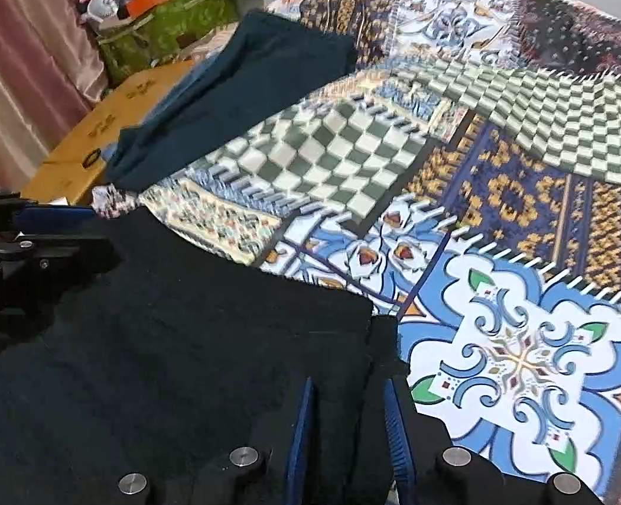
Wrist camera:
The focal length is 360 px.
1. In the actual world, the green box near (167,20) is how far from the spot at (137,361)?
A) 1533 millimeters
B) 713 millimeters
A) 1533 millimeters
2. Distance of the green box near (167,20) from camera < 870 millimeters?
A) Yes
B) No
B) No
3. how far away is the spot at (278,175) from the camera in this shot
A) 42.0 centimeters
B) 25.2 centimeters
B) 25.2 centimeters
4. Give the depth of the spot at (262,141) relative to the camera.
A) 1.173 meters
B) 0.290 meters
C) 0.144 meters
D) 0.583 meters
B) 0.290 meters
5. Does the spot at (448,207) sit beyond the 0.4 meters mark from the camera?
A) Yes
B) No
B) No
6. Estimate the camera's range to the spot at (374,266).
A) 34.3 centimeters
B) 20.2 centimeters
B) 20.2 centimeters
